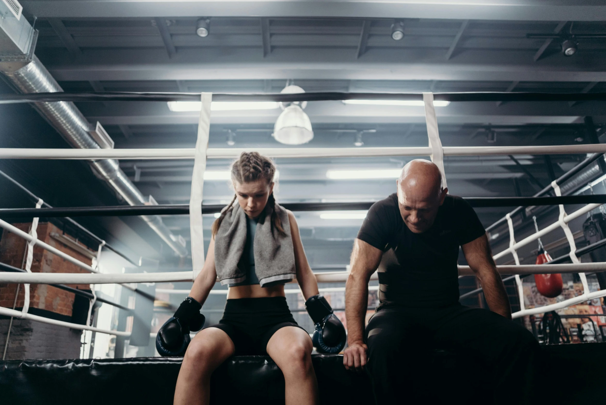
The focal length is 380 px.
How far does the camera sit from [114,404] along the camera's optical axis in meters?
1.03

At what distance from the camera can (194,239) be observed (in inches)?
52.7

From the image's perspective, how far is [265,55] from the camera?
13.2 ft

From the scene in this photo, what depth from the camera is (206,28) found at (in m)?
3.65

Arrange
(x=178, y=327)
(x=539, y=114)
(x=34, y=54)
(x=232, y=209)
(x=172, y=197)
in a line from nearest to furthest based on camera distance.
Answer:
(x=178, y=327) → (x=232, y=209) → (x=34, y=54) → (x=539, y=114) → (x=172, y=197)

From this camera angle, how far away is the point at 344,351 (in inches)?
41.1

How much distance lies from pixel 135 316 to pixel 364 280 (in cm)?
381

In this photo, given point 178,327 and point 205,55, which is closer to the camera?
point 178,327

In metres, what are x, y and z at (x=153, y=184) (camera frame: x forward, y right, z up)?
(7.16, -2.86, 0.34)

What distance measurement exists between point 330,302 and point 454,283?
887 centimetres

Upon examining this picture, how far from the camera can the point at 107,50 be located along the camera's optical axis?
13.4 ft

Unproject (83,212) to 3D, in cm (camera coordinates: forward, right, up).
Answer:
(134, -78, -3)

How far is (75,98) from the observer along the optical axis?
149cm

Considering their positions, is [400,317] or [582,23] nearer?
[400,317]

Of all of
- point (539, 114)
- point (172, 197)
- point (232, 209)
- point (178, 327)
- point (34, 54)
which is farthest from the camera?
point (172, 197)

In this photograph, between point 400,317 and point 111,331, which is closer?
point 400,317

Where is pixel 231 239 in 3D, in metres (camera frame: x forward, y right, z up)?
(1.35, -0.26, -0.13)

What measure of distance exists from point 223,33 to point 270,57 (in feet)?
1.86

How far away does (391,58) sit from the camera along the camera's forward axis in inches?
161

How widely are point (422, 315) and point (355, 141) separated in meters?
4.52

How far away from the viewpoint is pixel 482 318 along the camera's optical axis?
1125 mm

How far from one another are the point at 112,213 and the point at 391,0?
8.88 ft

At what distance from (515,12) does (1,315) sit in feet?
21.1
